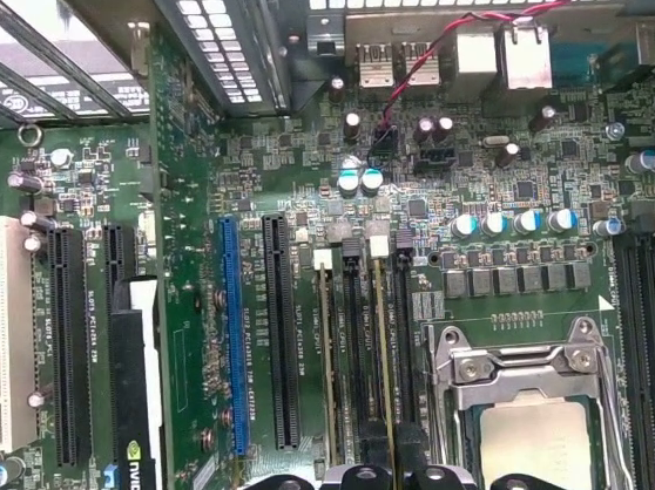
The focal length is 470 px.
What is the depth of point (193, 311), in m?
0.134
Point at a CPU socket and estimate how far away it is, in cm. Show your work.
Pixel: (535, 423)
Endpoints: (430, 424), (618, 414)
Apparent size = √((618 − 430)² + (424 − 414)²) = 188 px
Physical size ≈ 7.7 cm
Distance from the camera = focal length × physical size / apparent size = 470 × 7.7 / 188 = 19.2 cm
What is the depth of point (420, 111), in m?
0.193
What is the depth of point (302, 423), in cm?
18.4
